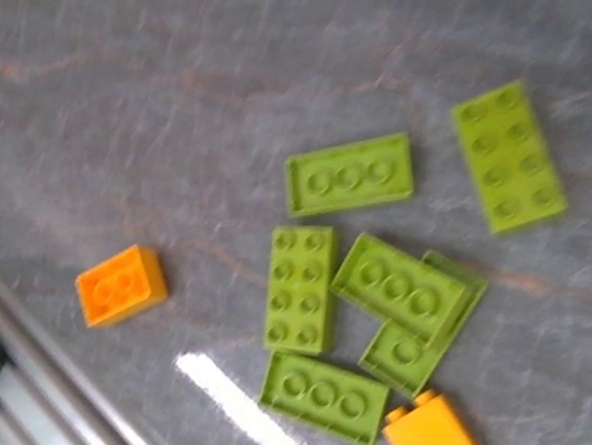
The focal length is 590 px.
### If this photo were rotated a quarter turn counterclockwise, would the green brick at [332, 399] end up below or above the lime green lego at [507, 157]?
Below

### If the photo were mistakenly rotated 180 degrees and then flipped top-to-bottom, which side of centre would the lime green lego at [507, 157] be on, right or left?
Left

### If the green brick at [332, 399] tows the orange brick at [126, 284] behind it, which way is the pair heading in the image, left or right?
Right

